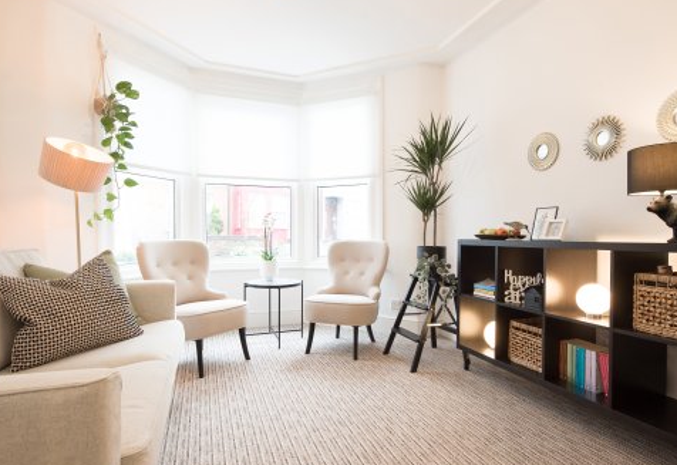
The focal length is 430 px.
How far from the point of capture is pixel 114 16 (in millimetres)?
3313

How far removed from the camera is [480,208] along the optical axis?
360cm

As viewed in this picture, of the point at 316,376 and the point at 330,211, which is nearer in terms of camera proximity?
the point at 316,376

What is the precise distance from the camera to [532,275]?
264cm

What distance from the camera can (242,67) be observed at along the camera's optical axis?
4.34 metres

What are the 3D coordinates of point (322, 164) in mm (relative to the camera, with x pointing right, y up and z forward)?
(-173, 767, 4722)

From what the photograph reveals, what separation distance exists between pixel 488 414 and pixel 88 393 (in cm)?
206

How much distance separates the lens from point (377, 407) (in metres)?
2.50

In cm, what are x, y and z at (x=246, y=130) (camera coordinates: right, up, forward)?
(-99, 112, 464)

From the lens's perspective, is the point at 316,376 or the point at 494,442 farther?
the point at 316,376

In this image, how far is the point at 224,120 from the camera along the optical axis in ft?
14.9

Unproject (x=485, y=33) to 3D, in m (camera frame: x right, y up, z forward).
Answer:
(1.24, 1.67, 3.44)

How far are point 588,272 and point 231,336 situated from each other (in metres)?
3.15

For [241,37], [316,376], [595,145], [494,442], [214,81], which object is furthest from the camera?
[214,81]

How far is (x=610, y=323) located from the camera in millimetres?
1968

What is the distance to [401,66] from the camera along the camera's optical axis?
418cm

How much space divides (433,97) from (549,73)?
1.41 m

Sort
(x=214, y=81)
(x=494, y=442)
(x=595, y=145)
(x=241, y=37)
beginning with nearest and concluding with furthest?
(x=494, y=442) < (x=595, y=145) < (x=241, y=37) < (x=214, y=81)

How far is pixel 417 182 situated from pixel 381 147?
0.64m

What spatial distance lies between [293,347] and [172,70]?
9.37 feet

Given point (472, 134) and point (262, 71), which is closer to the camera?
point (472, 134)

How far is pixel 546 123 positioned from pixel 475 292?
1292 mm

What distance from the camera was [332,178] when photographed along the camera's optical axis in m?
4.66
